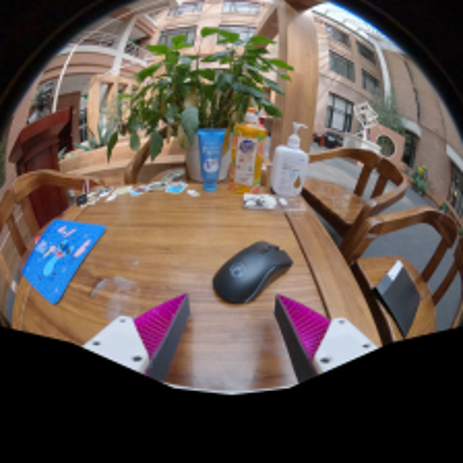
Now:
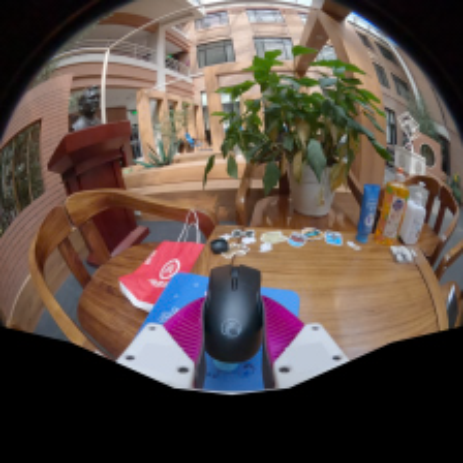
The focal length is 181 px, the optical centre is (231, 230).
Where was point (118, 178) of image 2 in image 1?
[54, 161]
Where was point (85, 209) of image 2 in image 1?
[24, 189]
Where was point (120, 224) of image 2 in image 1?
[55, 204]
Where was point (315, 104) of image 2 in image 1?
[213, 77]
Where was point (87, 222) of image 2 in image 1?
[25, 199]
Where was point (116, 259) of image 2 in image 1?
[42, 230]
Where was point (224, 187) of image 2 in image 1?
hidden
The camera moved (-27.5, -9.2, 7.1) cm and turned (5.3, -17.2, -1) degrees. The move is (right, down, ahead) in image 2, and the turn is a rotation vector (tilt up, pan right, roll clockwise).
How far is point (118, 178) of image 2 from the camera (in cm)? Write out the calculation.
Match in image 1: (54, 161)
Lens distortion: too large to triangulate
Depth by eye: about 123.9 cm
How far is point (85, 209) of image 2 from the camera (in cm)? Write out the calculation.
Match in image 1: (24, 189)
Lens distortion: too large to triangulate
Depth by eye: about 60.5 cm
